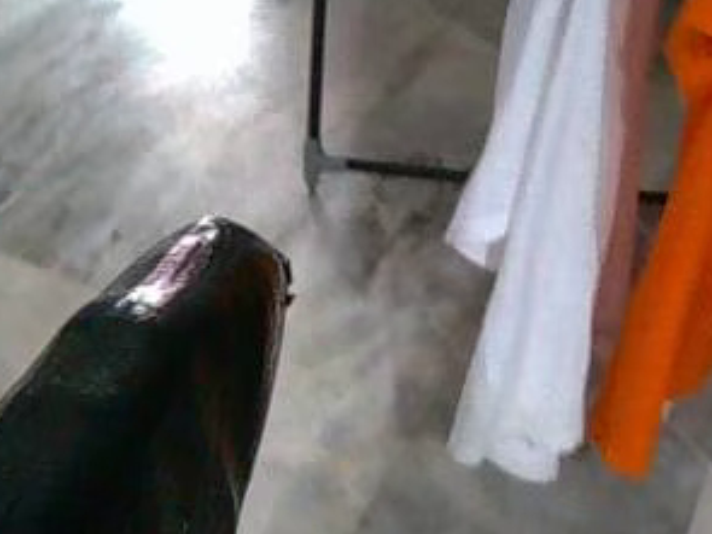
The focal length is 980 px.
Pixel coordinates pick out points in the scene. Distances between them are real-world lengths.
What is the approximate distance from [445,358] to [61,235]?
1.416 feet

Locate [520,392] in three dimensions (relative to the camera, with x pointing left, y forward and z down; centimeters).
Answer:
(-11.6, 68.3, 8.9)

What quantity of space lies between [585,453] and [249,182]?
499 millimetres

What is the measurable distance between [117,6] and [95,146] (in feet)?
1.02

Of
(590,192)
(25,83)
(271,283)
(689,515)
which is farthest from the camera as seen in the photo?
(25,83)

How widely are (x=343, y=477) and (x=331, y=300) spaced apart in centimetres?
20.5

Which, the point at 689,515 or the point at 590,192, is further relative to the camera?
the point at 689,515

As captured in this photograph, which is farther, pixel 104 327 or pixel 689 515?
pixel 689 515

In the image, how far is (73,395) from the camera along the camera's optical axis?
0.07 meters

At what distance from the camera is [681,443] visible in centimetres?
89.2

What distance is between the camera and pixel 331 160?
1144 mm

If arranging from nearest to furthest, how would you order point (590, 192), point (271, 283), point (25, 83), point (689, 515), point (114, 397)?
1. point (114, 397)
2. point (271, 283)
3. point (590, 192)
4. point (689, 515)
5. point (25, 83)

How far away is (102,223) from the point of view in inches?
43.46

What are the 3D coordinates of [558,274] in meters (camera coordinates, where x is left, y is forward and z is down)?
(-0.133, 0.633, 0.005)

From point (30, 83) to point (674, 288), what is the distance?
92.8 centimetres

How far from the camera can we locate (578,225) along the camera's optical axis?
0.61 m

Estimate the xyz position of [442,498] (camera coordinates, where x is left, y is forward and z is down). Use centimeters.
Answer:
(-7.8, 86.4, 20.4)

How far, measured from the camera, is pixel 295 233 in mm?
1092

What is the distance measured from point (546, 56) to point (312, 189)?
0.58 meters

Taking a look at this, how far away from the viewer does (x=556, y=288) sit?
2.095 feet

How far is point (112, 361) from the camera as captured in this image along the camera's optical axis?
74 mm

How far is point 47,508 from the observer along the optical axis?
0.07 m

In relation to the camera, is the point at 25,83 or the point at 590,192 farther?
the point at 25,83
